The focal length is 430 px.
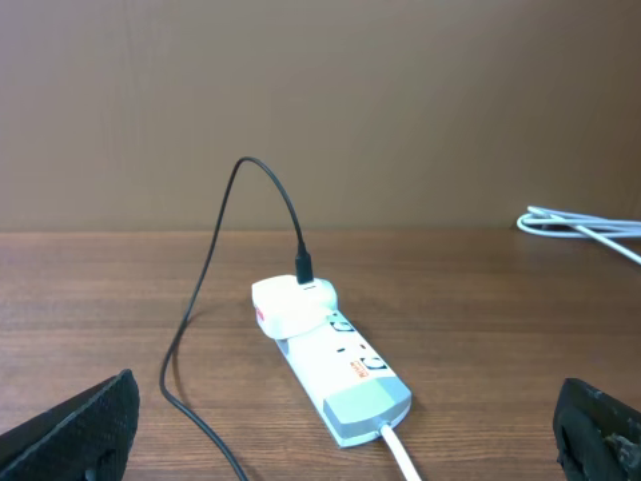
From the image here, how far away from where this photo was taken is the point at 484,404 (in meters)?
0.337

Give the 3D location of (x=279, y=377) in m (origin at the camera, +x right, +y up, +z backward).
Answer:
(-0.034, -0.116, -0.369)

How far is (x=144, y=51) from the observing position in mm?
554

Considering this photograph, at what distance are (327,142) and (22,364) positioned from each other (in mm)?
422

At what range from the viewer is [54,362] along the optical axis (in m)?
0.390

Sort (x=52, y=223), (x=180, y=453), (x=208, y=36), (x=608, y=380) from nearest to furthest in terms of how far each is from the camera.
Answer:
1. (x=180, y=453)
2. (x=608, y=380)
3. (x=208, y=36)
4. (x=52, y=223)

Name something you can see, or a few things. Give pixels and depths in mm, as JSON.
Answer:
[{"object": "plain brown wall", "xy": [458, 94], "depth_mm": 577}, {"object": "socket", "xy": [331, 361], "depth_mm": 349}]

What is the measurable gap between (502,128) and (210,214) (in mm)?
440

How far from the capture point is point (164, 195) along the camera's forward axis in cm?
63.7

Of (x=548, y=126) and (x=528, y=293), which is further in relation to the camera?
(x=548, y=126)

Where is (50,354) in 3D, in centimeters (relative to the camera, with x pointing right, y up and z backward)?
(-24.1, -10.2, -40.0)

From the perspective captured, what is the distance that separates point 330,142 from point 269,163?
9.2 cm

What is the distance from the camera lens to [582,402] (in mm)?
82

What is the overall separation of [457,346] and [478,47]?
0.390 metres

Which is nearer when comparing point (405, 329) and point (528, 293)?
point (405, 329)

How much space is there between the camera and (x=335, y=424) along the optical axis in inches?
11.97

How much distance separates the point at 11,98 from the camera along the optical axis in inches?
22.76

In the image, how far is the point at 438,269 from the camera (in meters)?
0.540
